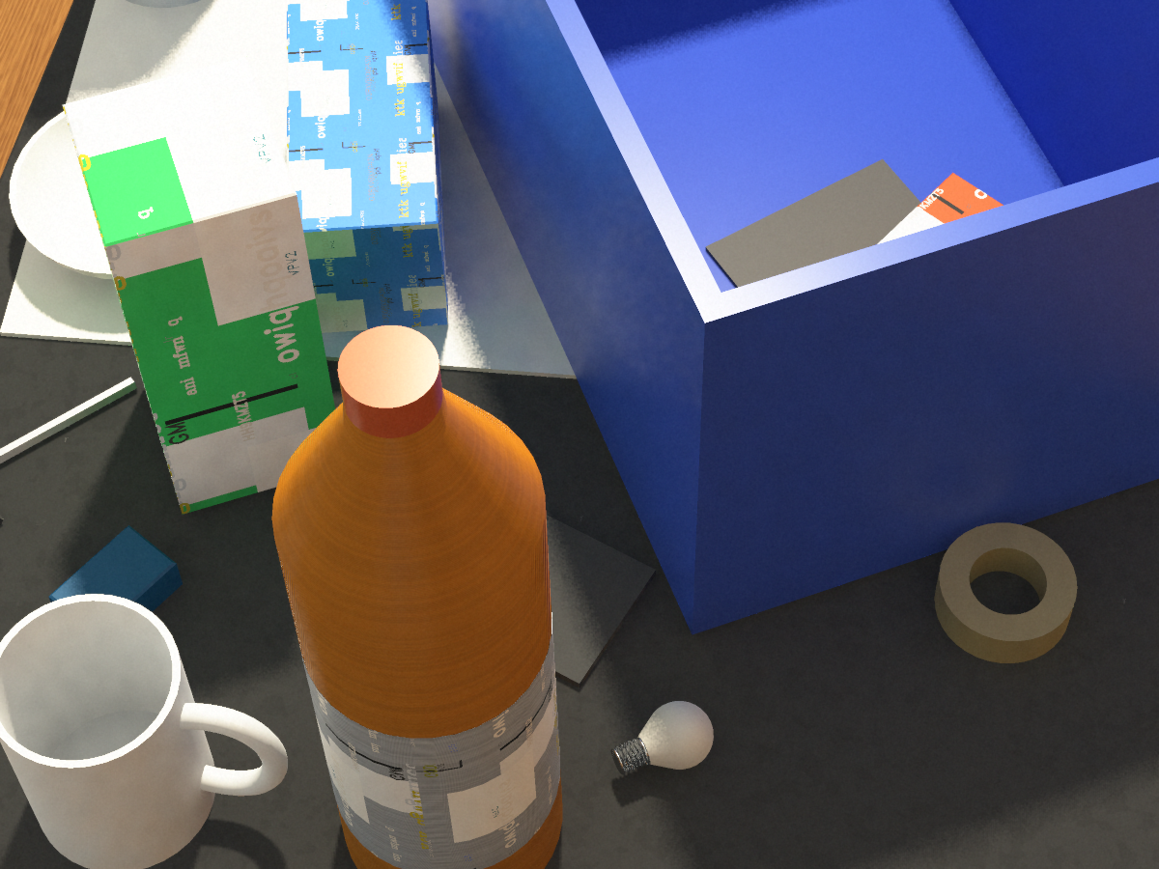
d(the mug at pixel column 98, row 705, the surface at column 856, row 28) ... 49.8 cm
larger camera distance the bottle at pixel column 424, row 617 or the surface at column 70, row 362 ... the surface at column 70, row 362
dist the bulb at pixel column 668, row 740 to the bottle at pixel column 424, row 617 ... 23.4 cm
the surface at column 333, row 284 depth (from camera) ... 108.3 cm
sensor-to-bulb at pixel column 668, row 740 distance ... 97.4 cm
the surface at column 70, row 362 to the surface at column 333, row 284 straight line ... 12.9 cm
